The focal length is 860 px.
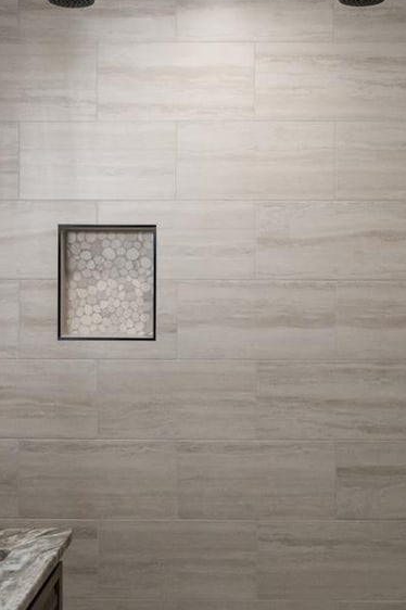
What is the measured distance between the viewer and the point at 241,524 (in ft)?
10.9

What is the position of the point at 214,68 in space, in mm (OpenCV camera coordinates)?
(44, -915, 3330)

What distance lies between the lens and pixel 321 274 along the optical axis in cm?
331

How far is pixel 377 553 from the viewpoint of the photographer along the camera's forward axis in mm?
3305

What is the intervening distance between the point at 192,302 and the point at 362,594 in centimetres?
130

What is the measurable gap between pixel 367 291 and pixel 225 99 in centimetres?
92

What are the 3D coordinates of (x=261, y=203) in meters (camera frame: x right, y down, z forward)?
(0.22, -0.39, 3.32)

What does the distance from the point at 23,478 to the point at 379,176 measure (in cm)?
180

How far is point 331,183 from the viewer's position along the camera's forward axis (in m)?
3.31

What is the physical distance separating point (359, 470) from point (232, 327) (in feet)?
2.42

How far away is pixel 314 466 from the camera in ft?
10.9

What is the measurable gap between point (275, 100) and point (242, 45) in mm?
250

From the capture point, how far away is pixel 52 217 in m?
3.35

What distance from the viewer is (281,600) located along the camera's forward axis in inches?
131

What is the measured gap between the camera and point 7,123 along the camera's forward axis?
3.35 m

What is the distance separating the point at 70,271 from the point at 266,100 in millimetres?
1018

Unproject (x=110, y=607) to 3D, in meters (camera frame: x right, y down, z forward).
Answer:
(-0.36, 1.17, 3.34)

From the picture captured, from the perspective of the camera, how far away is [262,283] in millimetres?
3319
